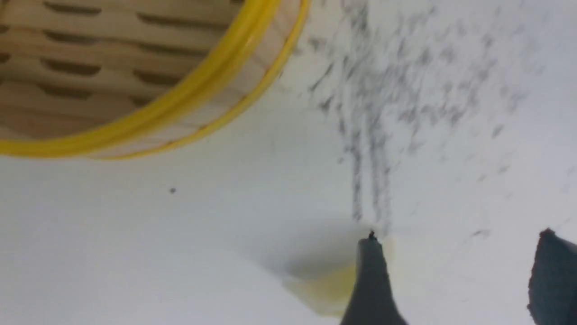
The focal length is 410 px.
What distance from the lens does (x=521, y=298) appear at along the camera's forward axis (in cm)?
19.9

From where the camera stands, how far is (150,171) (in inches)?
9.34

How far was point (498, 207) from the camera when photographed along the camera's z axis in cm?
20.2

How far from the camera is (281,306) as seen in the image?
0.22 meters

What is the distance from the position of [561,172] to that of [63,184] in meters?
0.27

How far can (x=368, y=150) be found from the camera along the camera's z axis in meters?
0.21

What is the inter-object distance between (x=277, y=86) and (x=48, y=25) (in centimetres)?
12.2

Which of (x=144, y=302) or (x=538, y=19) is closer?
(x=538, y=19)

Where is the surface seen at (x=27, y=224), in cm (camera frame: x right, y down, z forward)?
(-16.6, 3.3, 25.4)

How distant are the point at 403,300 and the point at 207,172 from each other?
125mm

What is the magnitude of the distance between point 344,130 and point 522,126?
86 mm

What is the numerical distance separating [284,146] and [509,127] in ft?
0.37

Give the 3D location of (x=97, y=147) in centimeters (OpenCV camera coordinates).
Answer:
(-8.2, -0.9, 16.9)

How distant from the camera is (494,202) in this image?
20.3cm

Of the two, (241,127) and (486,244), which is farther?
(241,127)

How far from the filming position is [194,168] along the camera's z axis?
0.762ft

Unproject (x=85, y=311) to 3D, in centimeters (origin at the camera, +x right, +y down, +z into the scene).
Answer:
(-12.7, 8.5, 24.7)

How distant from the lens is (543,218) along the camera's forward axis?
7.81 inches

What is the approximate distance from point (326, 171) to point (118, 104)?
0.11 metres

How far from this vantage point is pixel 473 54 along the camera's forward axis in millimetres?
206
